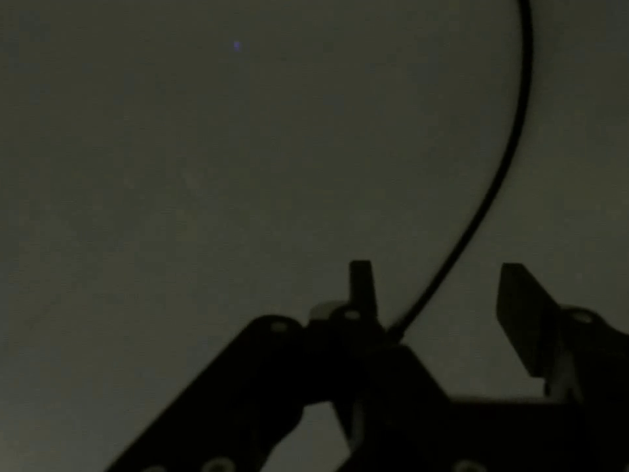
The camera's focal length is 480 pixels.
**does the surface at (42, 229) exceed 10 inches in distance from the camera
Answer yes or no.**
No.

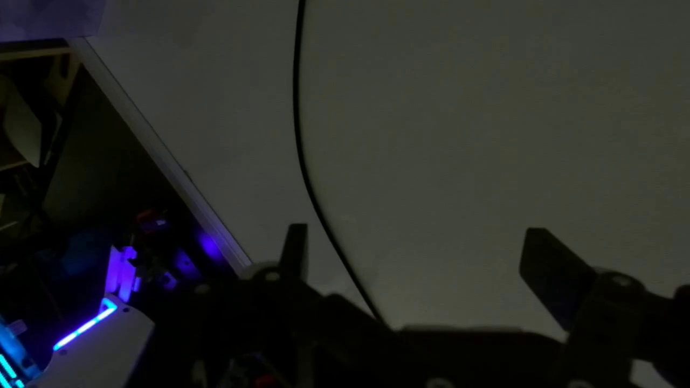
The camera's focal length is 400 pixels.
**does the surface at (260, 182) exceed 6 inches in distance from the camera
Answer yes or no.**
Yes.

